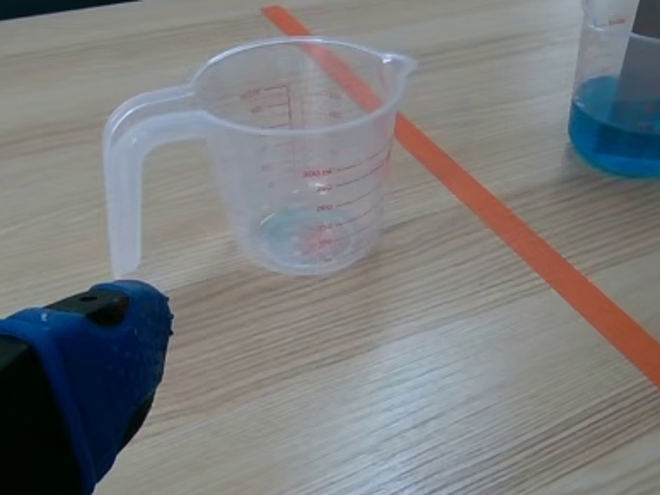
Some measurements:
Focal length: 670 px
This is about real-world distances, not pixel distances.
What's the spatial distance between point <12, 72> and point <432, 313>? Looks like 15.1 inches.
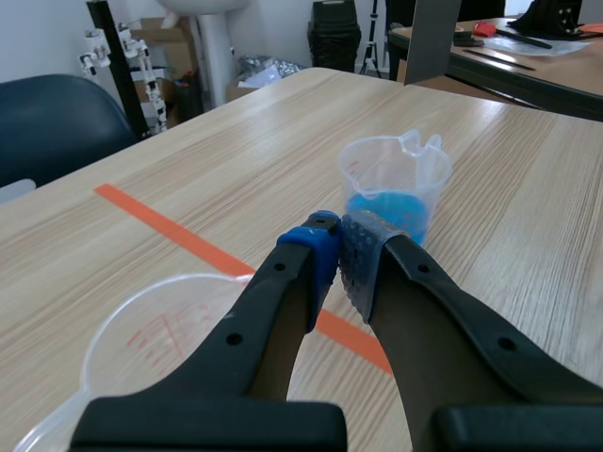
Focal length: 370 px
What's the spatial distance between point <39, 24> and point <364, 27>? Looks like 66.6 inches.
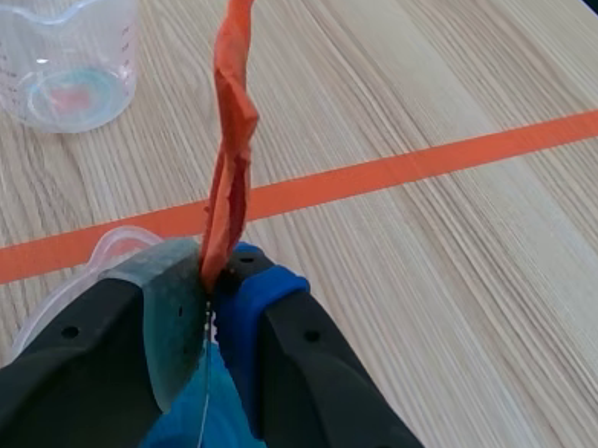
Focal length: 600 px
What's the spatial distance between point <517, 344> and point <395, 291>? Looks like 2.5 inches.
